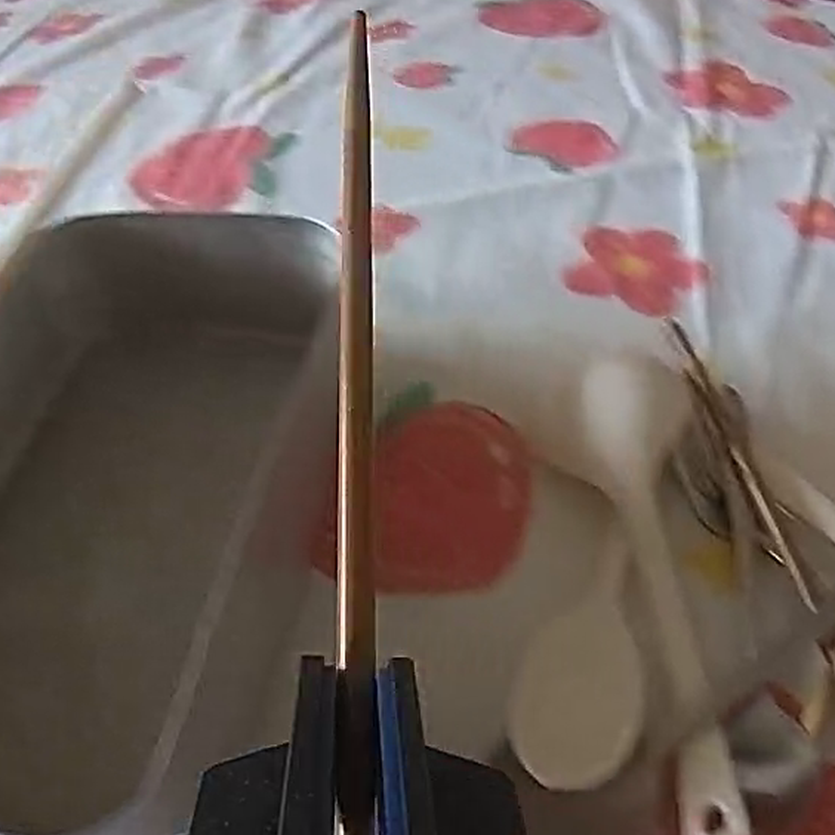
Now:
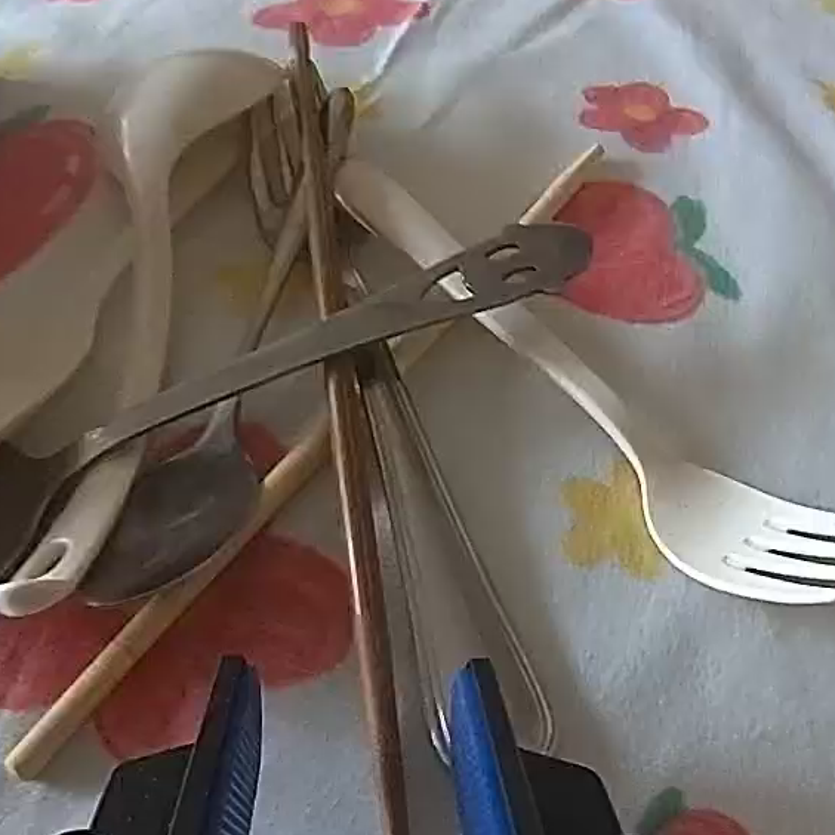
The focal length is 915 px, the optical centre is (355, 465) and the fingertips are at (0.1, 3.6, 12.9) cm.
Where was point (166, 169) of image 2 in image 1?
[649, 484]
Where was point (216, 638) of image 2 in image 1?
out of view
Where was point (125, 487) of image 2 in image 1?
[725, 754]
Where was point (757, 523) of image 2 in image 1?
out of view
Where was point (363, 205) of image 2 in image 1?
[785, 498]
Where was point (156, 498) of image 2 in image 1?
[740, 753]
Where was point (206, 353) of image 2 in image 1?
[716, 633]
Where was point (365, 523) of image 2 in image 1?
out of view
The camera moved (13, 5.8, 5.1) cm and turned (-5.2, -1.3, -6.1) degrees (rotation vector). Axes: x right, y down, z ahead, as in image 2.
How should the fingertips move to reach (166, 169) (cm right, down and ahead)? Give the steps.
In image 1: (649, 484)
Lens distortion: large, but it has little effect on this depth
With the camera's turn undone = (649, 484) rotated by (5.2, 1.3, 6.1) degrees = (673, 433)
Disparity in x = 673 - 166 = 507 px
Pixels from centre = 673 - 355 = 318 px
Depth = (focal length * move right - pixels from centre * move ahead) / disparity = (915 * 13 - 318 * 5.1) / 507 = (11895 - 1621.8) / 507 = 10273.2 / 507 = 20.3 cm
Right of the camera ≈ -4.4 cm
Down from the camera ≈ -6.9 cm
From the fingertips = (right, down, depth) - fingertips = (-4.4, -6.9, 20.3) - (0.1, 3.6, 12.9) = (-4.5, -10.5, 7.4) cm
Would closing now pinch that exact spot? no
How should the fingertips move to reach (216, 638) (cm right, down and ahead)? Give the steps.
In image 1: out of view, so can't triangulate
Estimated depth ≈ 14.8 cm
Right of the camera = (x - centre x) * depth / focal length = (216 - 355) * 14.8 / 915 = -2.2 cm
Down from the camera = (y - centre y) * depth / focal length = (638 - 465) * 14.8 / 915 = 2.8 cm
From the fingertips = (right, down, depth) - fingertips = (-2.2, 2.8, 14.8) - (0.1, 3.6, 12.9) = (-2.3, -0.8, 1.9) cm
Would closing now pinch that exact spot? no
